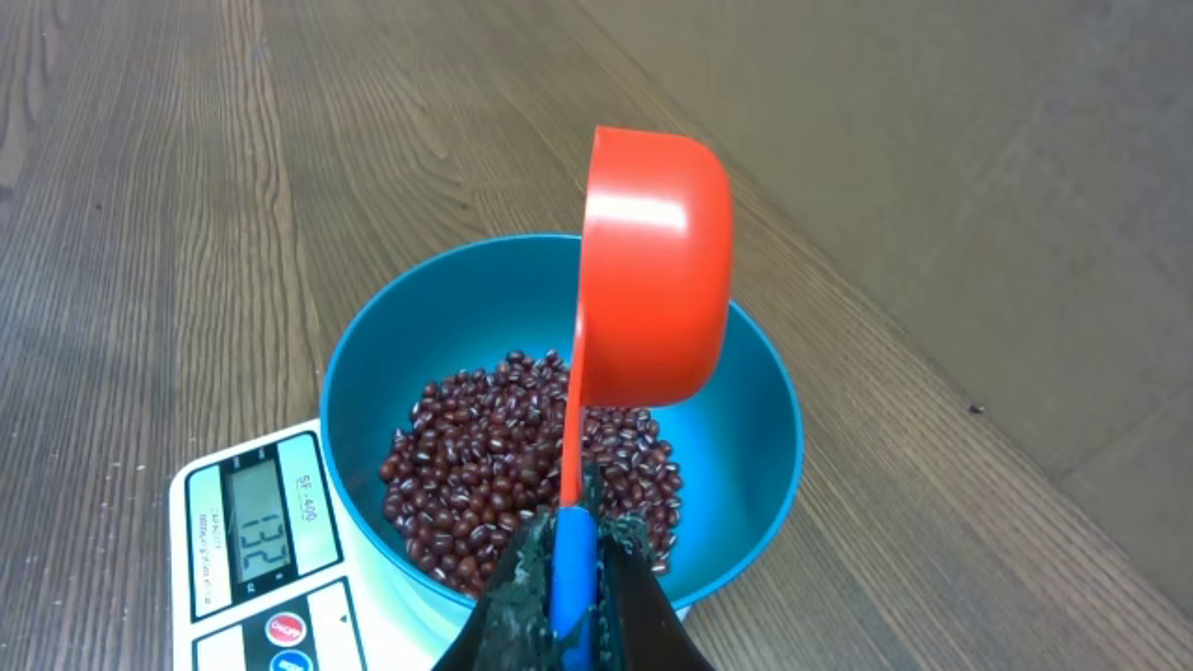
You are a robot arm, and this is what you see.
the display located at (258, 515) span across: 21 millimeters.
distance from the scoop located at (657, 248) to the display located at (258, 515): 231 millimeters.
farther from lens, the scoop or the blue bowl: The blue bowl.
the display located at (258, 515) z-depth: 255 millimeters.
